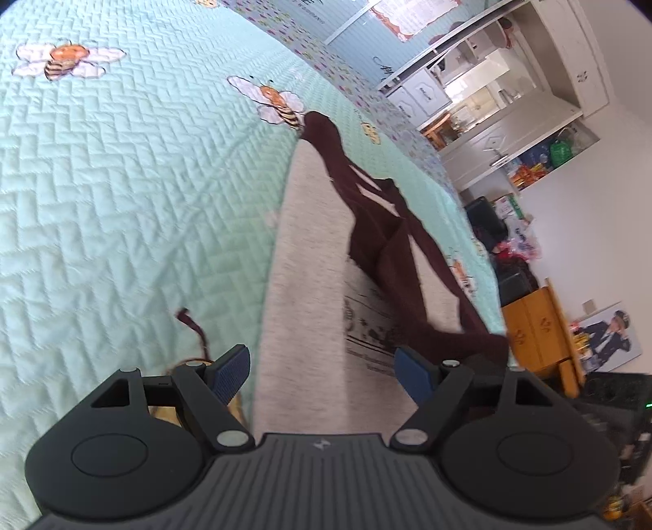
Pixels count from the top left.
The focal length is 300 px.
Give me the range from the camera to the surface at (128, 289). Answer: The depth is 0.153 m.
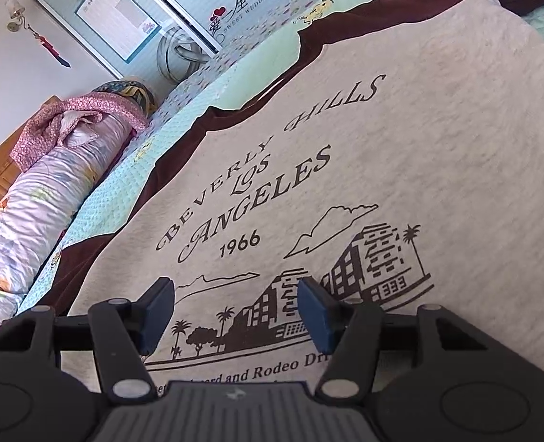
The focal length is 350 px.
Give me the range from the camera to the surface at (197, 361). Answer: The depth is 0.166 m.
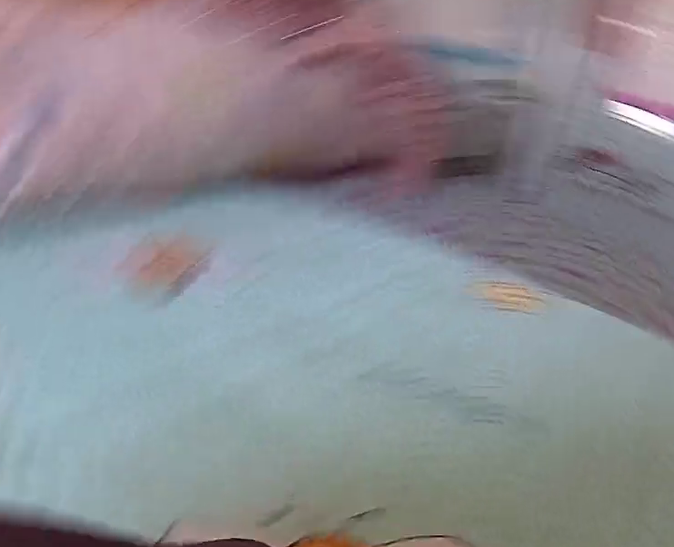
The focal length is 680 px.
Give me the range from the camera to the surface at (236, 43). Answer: The depth is 0.854 m.
